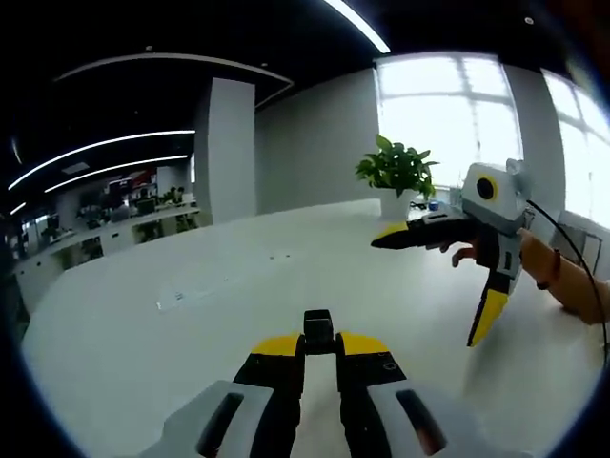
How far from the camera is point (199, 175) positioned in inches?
93.81

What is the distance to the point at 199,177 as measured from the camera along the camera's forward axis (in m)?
2.391

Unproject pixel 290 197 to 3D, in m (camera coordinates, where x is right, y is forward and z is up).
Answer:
(-0.376, 3.186, 0.669)

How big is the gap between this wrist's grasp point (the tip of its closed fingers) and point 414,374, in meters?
0.107

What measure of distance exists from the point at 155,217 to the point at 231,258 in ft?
7.272

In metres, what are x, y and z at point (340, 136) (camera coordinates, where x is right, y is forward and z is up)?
(0.353, 2.366, 1.320)

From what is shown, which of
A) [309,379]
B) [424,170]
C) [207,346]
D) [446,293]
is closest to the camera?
[309,379]

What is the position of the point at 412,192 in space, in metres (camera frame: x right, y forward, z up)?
(0.411, 0.752, 0.193)

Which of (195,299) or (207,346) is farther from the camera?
(195,299)

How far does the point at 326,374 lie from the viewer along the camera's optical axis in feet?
0.456

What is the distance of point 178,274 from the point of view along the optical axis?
1.057 ft

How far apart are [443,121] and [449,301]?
2.263 meters

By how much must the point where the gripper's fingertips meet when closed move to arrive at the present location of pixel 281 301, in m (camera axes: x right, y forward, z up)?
(-0.039, 0.128, -0.031)

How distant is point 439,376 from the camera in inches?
4.49

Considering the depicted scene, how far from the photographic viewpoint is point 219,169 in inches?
90.28

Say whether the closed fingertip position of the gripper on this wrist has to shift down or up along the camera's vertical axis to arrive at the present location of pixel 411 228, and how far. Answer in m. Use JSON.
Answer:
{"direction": "up", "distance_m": 0.062}

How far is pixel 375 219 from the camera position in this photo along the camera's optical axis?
2.449 ft

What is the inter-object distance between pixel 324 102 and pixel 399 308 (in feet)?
9.692

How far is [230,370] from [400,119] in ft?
8.377

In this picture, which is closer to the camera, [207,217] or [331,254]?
[331,254]

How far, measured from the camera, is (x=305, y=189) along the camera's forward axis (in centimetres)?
294.4

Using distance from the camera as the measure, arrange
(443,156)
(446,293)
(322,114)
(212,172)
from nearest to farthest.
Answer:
(446,293) < (443,156) < (212,172) < (322,114)

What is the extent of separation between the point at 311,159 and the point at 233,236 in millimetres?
2458

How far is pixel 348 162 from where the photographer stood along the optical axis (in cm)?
239.2

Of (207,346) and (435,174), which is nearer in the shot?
(207,346)

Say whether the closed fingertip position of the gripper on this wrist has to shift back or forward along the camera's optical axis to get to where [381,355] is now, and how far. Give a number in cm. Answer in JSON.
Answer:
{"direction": "back", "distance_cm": 5.0}

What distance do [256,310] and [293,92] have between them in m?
3.515
